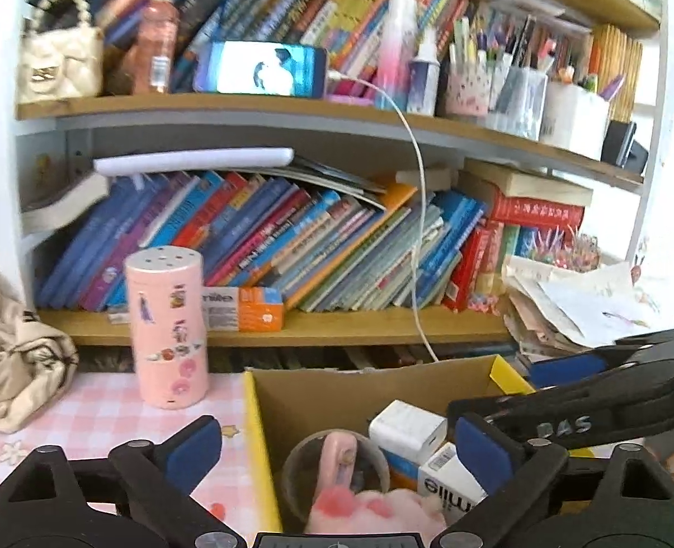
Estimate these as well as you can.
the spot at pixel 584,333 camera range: 43.3 centimeters.
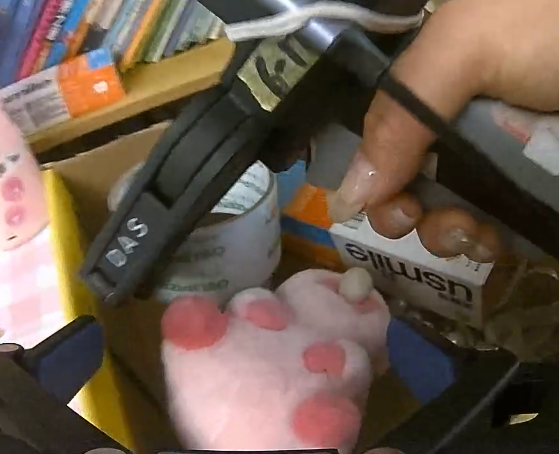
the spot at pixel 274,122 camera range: 13.7 centimeters.
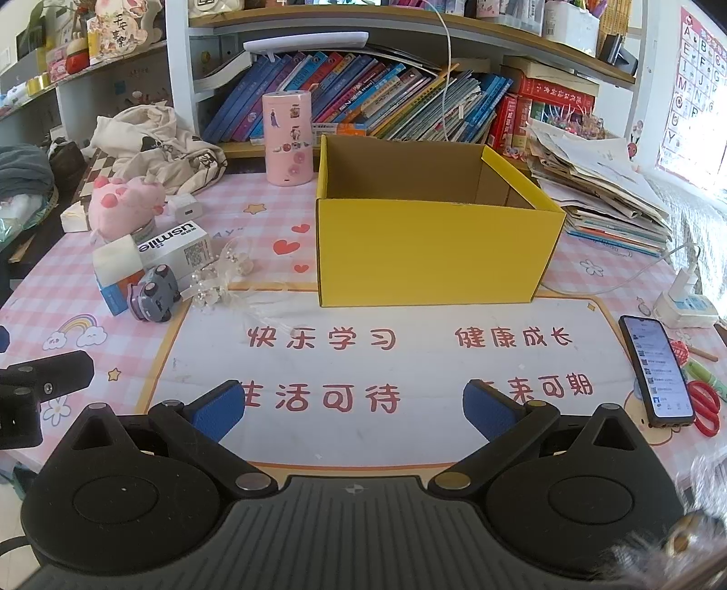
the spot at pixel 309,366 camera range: 29.3 centimeters.
